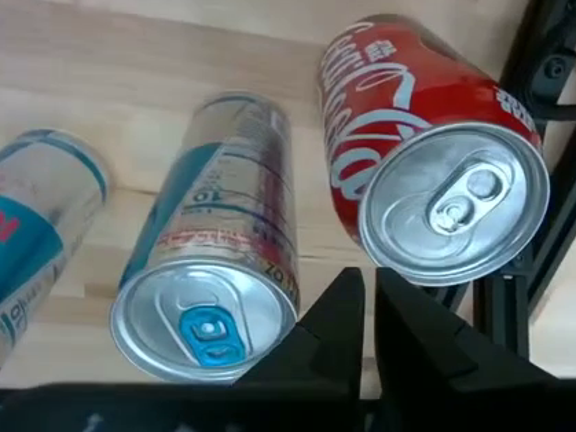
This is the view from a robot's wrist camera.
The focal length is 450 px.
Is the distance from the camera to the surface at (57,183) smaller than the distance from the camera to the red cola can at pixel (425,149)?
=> no
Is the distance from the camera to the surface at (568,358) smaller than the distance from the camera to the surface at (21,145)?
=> no
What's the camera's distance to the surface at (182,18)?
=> 0.21 meters
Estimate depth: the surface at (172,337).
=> 0.13 meters
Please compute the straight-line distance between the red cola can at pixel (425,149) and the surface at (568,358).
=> 0.34 meters
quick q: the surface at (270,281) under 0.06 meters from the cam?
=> no
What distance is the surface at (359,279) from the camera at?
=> 0.10 meters
